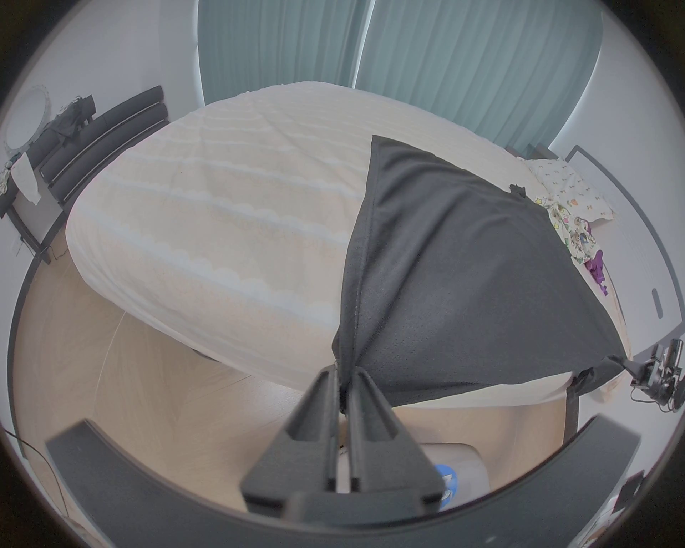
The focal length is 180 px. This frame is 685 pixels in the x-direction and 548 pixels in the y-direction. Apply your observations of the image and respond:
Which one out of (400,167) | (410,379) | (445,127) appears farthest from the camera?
(445,127)

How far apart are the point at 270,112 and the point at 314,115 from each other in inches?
4.62

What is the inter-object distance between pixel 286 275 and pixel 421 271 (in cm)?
12.1

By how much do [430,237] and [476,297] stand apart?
82mm

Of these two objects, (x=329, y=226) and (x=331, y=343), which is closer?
(x=331, y=343)

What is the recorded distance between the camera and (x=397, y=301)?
148 mm

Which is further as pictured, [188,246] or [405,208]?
[405,208]

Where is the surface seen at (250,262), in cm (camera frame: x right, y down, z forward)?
(-7.8, -1.0, 14.9)

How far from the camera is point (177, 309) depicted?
0.131 m

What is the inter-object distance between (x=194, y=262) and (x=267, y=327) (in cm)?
9.4

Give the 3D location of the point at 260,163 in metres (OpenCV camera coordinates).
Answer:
(-0.117, -0.158, 0.228)

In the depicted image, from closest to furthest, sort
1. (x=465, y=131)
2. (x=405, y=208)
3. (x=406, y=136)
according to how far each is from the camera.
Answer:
1. (x=405, y=208)
2. (x=406, y=136)
3. (x=465, y=131)

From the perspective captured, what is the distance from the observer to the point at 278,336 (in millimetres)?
127

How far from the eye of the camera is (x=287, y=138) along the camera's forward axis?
11.19 inches

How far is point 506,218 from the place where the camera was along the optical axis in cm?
28.3

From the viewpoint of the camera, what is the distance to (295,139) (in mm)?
286

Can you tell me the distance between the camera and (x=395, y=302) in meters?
0.147

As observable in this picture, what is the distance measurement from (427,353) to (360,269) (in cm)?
8.6

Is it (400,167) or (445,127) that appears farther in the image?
(445,127)

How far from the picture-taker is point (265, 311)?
0.435 ft

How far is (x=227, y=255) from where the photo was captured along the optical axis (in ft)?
0.487

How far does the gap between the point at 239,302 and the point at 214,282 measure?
0.031 meters

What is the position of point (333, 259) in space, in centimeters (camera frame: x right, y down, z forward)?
(-0.7, -1.3, 16.4)
